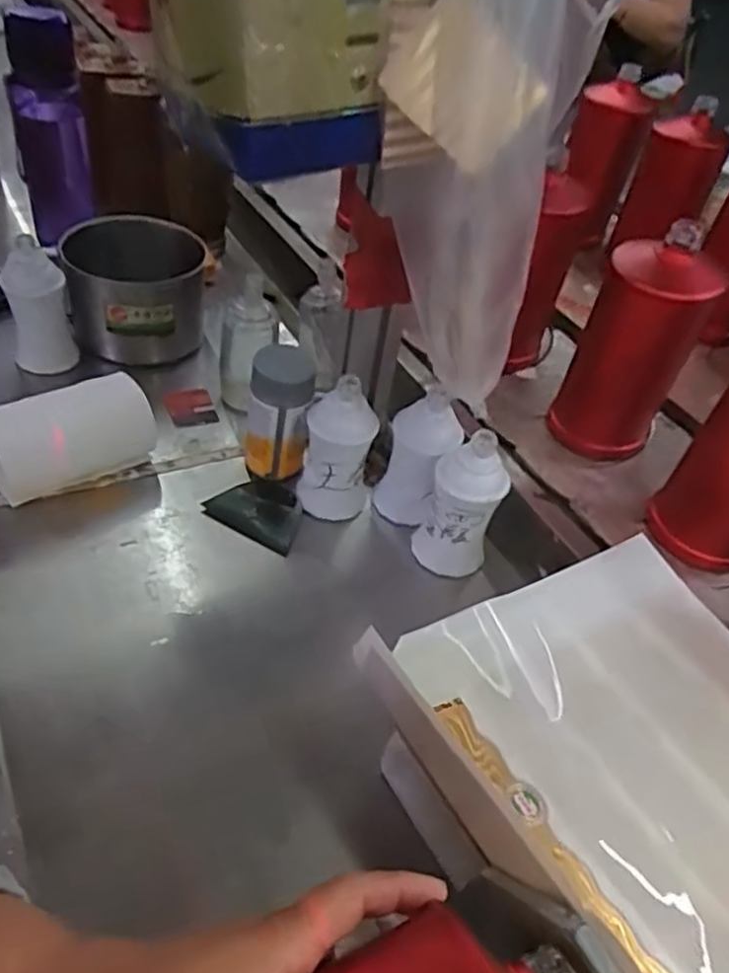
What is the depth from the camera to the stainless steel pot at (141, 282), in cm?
70.9
